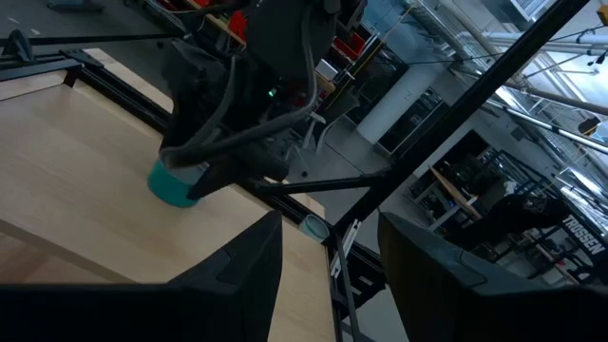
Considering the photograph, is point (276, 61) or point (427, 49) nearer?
point (276, 61)

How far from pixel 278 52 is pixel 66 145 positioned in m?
0.23

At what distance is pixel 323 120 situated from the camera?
317.5 cm

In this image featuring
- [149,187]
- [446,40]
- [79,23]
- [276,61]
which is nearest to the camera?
[276,61]

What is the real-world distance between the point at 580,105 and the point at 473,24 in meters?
1.66

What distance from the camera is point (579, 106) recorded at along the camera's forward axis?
3.77 metres

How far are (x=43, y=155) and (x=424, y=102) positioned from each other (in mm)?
4558

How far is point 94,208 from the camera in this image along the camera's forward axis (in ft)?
0.87

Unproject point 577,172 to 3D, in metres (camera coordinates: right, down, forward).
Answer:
(3.587, -0.025, 4.027)

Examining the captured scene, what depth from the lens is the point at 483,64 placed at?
4084mm

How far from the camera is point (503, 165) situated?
4.31 m

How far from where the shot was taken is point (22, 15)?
7.429ft

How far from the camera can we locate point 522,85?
422.2 centimetres

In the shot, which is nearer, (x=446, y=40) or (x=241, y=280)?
(x=241, y=280)

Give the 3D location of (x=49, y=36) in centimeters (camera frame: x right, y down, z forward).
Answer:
(-193.5, -104.1, 230.1)

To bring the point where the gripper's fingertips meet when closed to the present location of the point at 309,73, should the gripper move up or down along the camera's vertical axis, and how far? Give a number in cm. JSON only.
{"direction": "up", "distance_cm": 9.5}

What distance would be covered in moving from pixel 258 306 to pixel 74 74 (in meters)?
0.42

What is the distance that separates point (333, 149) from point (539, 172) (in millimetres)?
2875

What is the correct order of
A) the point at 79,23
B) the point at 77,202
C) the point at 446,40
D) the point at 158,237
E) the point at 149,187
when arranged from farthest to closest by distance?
the point at 446,40 → the point at 79,23 → the point at 149,187 → the point at 158,237 → the point at 77,202

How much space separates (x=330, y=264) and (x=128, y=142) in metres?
0.34

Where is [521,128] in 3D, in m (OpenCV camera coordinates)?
(2.984, -0.633, 4.230)

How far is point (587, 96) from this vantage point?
3.68m

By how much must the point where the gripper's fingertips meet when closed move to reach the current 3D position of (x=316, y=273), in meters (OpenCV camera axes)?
(0.004, 0.114, 0.304)

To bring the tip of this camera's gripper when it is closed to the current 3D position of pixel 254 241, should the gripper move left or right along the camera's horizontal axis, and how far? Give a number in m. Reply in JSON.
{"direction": "left", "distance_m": 0.023}

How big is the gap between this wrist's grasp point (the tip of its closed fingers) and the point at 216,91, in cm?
19.8

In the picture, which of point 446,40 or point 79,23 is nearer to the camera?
point 79,23

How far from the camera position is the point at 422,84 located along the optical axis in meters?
4.24
